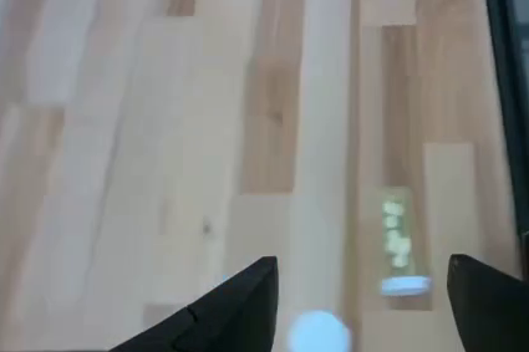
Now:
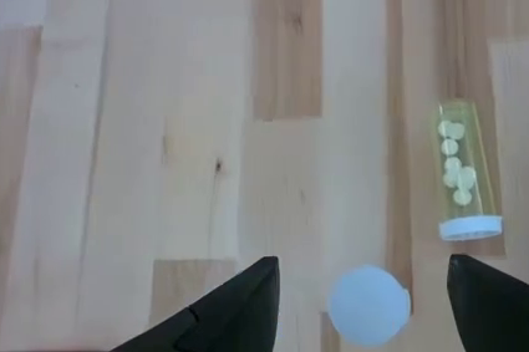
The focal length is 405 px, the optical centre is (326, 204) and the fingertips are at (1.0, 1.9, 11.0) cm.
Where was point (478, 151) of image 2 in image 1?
[413, 226]
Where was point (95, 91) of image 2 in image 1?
[106, 163]
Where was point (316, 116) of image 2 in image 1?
[289, 192]
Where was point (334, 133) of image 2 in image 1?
[302, 207]
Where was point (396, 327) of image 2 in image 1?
out of view
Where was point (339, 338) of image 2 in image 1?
out of view
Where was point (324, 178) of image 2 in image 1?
[292, 242]
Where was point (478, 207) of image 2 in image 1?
[412, 269]
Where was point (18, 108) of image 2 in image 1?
[35, 173]
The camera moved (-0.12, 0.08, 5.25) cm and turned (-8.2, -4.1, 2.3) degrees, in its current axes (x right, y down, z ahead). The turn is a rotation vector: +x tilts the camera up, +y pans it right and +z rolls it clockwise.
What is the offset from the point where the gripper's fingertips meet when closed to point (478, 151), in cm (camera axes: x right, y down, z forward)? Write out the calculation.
In image 1: (413, 226)
Lens distortion: small
Corrected for the turn = (413, 226) rotated by (8.2, 4.1, -2.3) degrees = (444, 164)
Shift in x = 444 - 478 = -34 px
Pixels from centre = 444 - 326 = 118 px
Depth = (focal length * move right - pixels from centre * move ahead) / shift = (405 * (-0.12) - 118 * 5.25) / (-34) = (-48.6 - 619.5) / (-34) = -668.1 / (-34) = 19.7 cm
Right of the camera = (x - centre x) * depth / focal length = (478 - 326) * 19.7 / 405 = 7.4 cm
Down from the camera = (y - centre y) * depth / focal length = (151 - 204) * 19.7 / 405 = -2.6 cm
Offset = (right, down, depth) - fingertips = (7.4, -2.6, 19.7) - (1.0, 1.9, 11.0) = (6.4, -4.5, 8.7) cm
If I closed now, would that point be between the fingertips? no
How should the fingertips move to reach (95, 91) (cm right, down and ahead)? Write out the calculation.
In image 1: (106, 163)
Lens distortion: small
Corrected for the turn = (106, 163) rotated by (8.2, 4.1, -2.3) degrees = (135, 114)
Shift in x = 135 - 95 = 40 px
Pixels from centre = 135 - 326 = -191 px
Depth = (focal length * move right - pixels from centre * move ahead) / shift = (405 * (-0.12) - (-191) * 5.25) / 40 = (-48.6 - (-1002.75)) / 40 = 954.15 / 40 = 23.9 cm
Right of the camera = (x - centre x) * depth / focal length = (95 - 326) * 23.9 / 405 = -13.6 cm
Down from the camera = (y - centre y) * depth / focal length = (91 - 204) * 23.9 / 405 = -6.7 cm
Offset = (right, down, depth) - fingertips = (-13.6, -6.7, 23.9) - (1.0, 1.9, 11.0) = (-14.6, -8.6, 12.9) cm
If I closed now, would that point be between the fingertips? no
